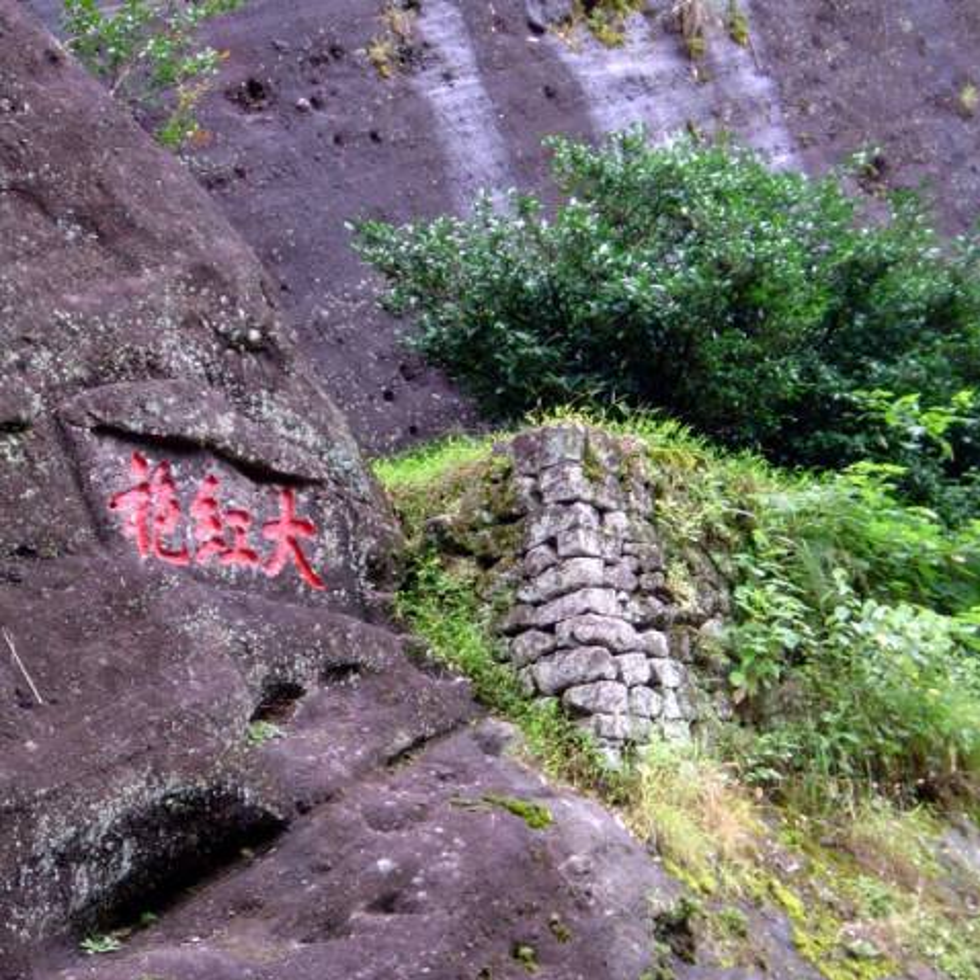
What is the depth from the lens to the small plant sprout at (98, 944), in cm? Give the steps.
Edge pixels: (80, 947), (121, 941)
True span parallel to the image plane ~ 10.1 cm
Span in the image = sqrt((121 - 80)**2 + (947 - 941)**2) = 41 px
Focal length ~ 1640 px
Distance = focal length * true span / span in the image = 1640 * 10.1 / 41 = 404.0 cm
